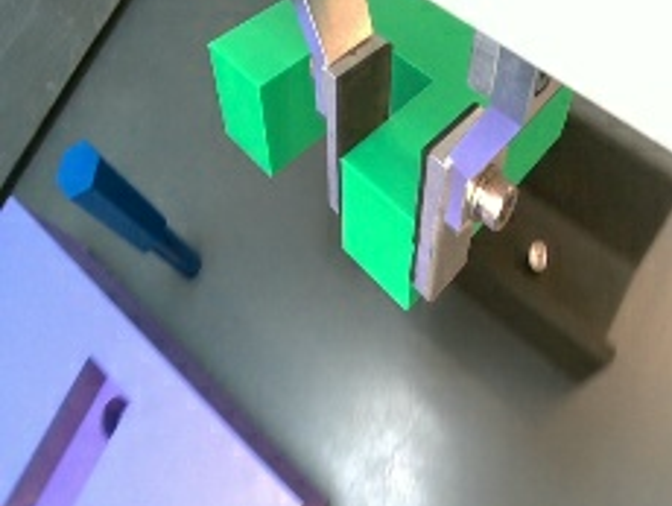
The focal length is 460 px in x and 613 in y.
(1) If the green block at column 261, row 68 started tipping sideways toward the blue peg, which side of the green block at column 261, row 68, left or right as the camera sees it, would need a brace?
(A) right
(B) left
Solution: B
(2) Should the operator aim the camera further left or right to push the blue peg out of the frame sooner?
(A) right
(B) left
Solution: A
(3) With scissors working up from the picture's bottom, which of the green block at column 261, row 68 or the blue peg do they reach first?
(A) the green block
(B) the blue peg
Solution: B
